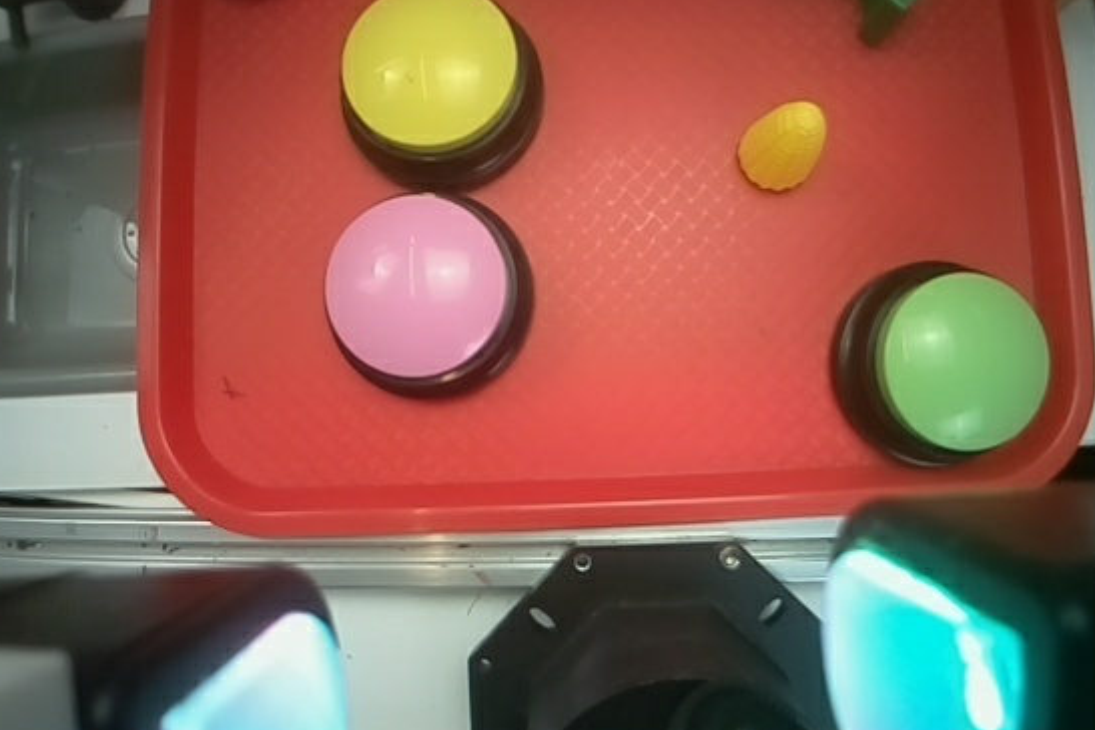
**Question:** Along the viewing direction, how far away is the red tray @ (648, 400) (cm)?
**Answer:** Roughly 28.6 cm

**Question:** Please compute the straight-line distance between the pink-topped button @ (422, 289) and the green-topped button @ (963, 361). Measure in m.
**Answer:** Roughly 0.211 m

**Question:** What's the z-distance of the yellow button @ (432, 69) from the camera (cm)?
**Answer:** Roughly 25.5 cm

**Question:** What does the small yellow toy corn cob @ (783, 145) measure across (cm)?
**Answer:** Roughly 4.1 cm

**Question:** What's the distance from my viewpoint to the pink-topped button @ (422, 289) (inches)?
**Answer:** Roughly 9.9 in

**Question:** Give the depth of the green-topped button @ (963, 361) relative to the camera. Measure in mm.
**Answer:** Roughly 252 mm

